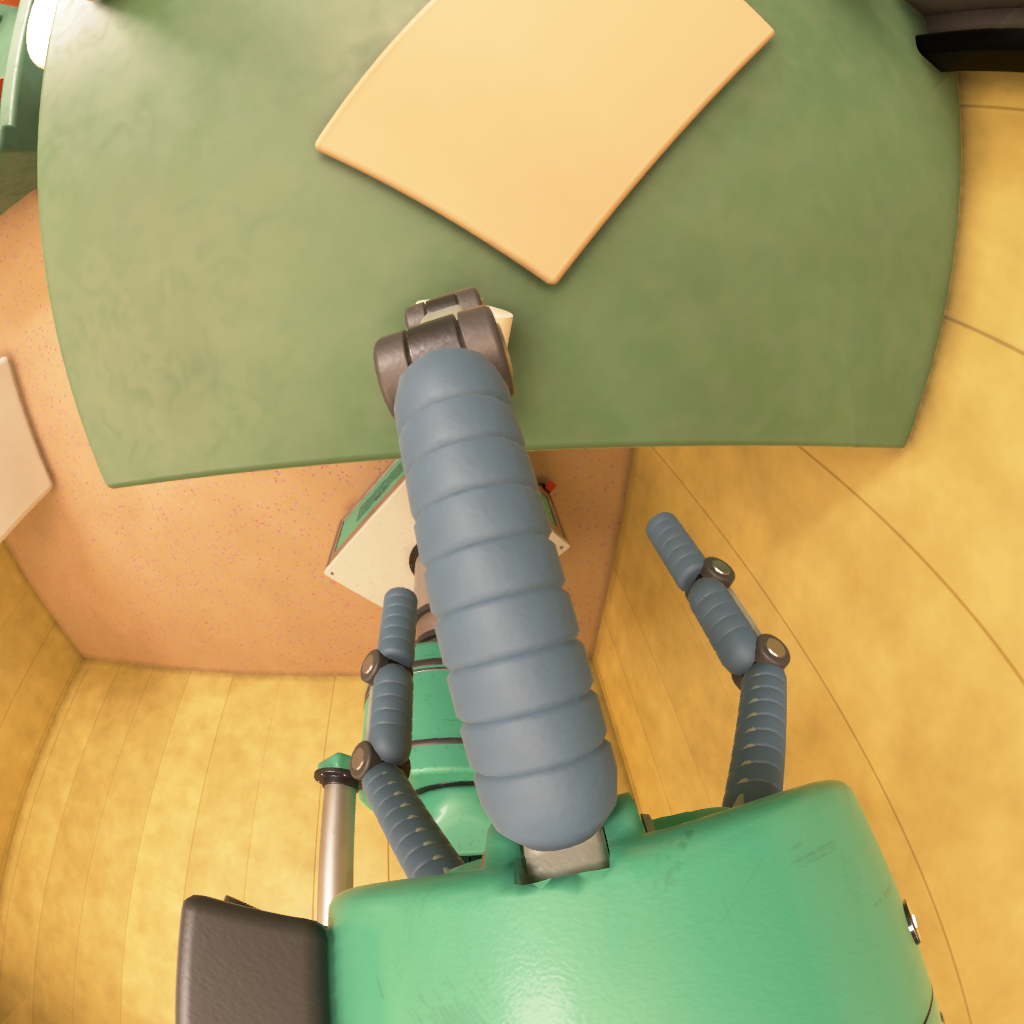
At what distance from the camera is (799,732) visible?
64.0 cm

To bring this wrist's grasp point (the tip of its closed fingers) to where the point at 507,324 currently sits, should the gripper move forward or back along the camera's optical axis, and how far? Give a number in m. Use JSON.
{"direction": "forward", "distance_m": 0.083}

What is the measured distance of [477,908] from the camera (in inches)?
1.22

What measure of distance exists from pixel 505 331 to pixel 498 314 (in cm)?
1.3

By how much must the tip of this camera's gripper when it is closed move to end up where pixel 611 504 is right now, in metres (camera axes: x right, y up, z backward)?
(0.363, 0.022, -1.404)

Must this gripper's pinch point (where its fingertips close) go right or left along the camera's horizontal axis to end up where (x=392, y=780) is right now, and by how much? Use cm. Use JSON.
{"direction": "left", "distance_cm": 3.7}

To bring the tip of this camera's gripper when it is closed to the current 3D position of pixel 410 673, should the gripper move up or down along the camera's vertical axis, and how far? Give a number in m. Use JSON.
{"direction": "down", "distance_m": 0.069}

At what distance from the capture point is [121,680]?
5.657 ft

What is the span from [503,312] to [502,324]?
2.5 cm

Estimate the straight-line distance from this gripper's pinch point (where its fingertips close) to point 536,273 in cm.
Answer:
18.7

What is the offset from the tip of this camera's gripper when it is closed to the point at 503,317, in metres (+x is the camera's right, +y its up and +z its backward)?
(-0.004, 0.114, -0.077)

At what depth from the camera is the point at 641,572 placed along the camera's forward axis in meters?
1.46

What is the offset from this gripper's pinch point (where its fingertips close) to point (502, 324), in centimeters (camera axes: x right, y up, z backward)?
(-0.5, 11.0, -7.8)

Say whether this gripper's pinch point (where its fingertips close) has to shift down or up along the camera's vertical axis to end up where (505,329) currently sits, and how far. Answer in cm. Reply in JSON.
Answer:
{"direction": "up", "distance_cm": 10.9}

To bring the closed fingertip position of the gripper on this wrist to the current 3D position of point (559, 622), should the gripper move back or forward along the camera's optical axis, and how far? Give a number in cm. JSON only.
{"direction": "back", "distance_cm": 13.2}

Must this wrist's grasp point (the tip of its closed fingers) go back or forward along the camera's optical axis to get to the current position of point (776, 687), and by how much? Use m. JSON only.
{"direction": "back", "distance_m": 0.065}

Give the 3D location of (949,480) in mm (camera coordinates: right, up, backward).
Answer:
(546, 39, -356)

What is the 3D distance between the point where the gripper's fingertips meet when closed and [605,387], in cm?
20.6

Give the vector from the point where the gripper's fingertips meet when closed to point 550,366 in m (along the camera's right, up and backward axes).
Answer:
(0.031, 0.107, -0.151)
